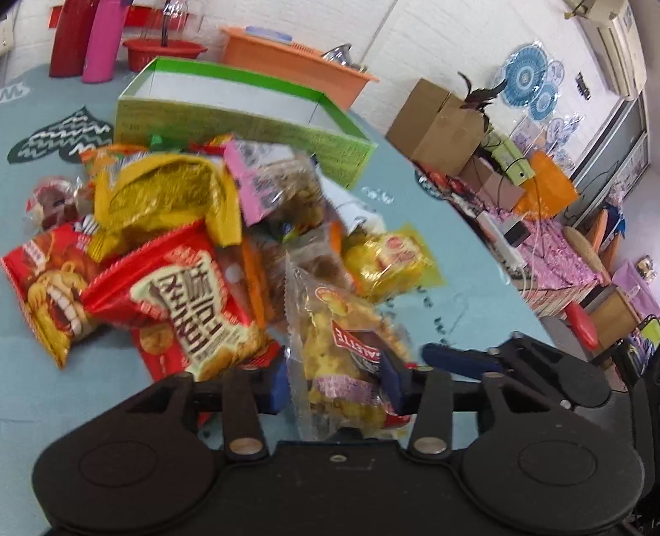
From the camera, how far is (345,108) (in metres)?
0.557

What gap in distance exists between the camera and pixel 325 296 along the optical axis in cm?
14.3

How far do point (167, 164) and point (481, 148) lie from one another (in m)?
1.046

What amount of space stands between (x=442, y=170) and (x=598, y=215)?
212.9cm

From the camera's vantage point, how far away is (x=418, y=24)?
634 millimetres

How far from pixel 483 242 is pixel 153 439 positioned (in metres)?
0.748

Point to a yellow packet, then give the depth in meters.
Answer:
[393, 262], 0.220 meters

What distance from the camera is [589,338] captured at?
1138mm

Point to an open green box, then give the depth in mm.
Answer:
(229, 116), 238 mm

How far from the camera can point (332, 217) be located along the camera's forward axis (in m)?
0.223

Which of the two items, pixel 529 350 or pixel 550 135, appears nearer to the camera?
pixel 529 350

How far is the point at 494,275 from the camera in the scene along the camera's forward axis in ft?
1.246

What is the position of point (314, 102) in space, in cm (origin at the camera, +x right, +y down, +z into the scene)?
(-2.5, -25.9, 43.9)

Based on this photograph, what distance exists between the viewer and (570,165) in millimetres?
1415

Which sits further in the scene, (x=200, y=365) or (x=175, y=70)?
(x=175, y=70)

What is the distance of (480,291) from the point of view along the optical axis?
334 mm

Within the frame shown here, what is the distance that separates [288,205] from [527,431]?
0.179 metres

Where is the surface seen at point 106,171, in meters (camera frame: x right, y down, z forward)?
(-0.143, -0.063, 0.154)

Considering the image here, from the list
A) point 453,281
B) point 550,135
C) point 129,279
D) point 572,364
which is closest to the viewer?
point 129,279
